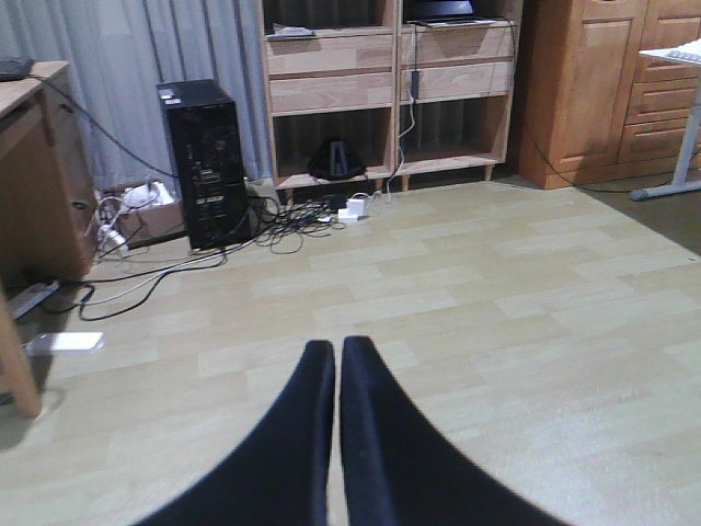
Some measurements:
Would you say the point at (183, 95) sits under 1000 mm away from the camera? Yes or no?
No

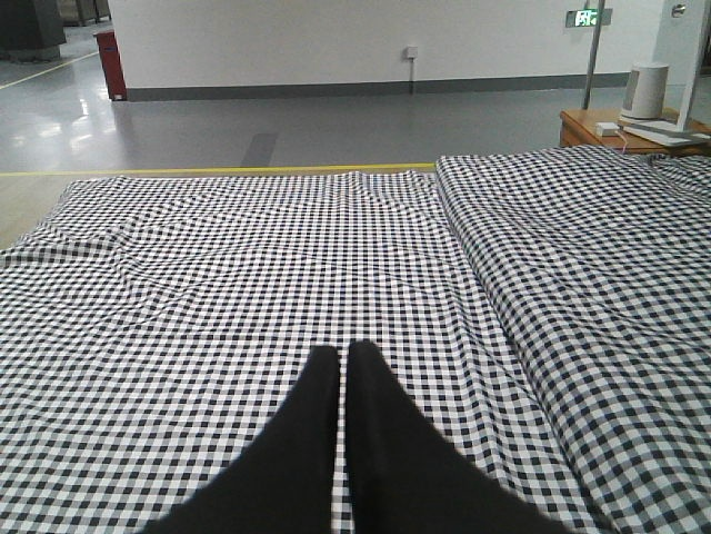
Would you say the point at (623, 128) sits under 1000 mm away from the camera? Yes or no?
No

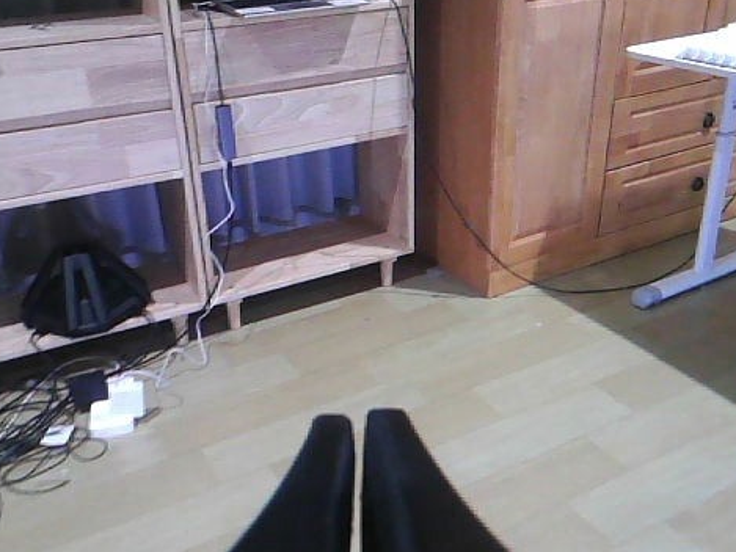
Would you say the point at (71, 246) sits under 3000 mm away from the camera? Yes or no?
Yes

